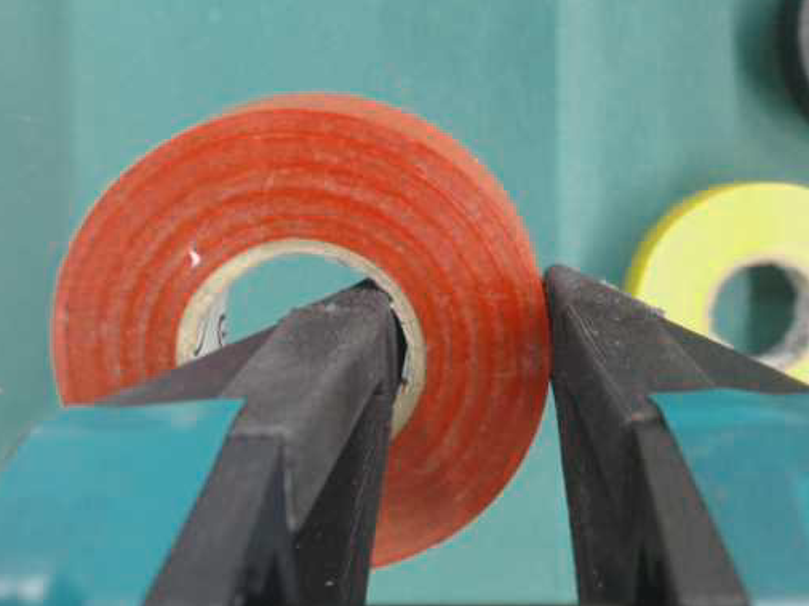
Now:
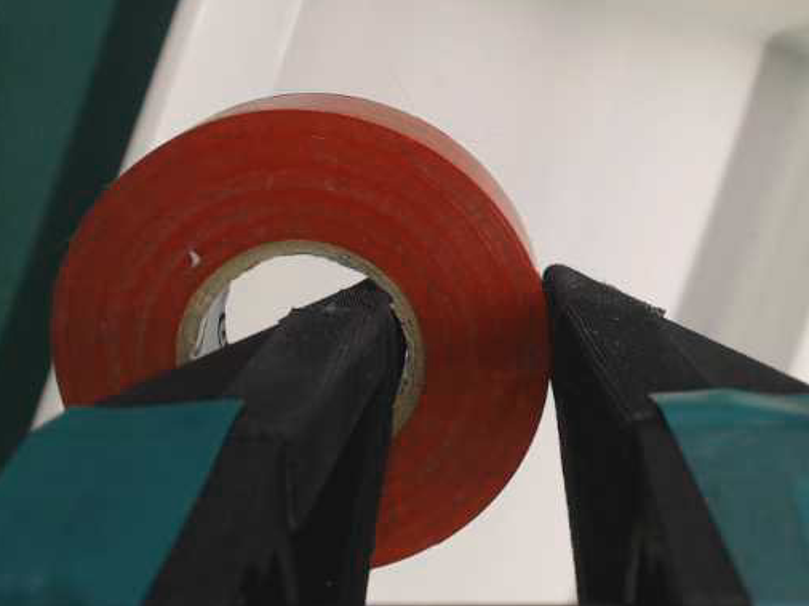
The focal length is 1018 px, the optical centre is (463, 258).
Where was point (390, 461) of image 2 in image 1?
moved
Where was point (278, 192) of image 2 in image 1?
moved
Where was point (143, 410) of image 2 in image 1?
on the gripper
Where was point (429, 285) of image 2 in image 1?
moved
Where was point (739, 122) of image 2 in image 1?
out of view
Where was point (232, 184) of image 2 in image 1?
moved
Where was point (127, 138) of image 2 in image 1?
out of view
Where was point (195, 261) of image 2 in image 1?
moved
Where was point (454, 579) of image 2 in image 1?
out of view
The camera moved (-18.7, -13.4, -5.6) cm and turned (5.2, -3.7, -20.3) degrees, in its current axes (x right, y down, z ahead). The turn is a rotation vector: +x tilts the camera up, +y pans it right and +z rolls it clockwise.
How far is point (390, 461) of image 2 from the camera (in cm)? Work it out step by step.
Same point in image 1: it moved, so can't triangulate
Estimated depth ≈ 15.4 cm
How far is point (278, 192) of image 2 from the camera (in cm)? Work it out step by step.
Same point in image 1: it moved, so can't triangulate
Estimated depth ≈ 14.2 cm
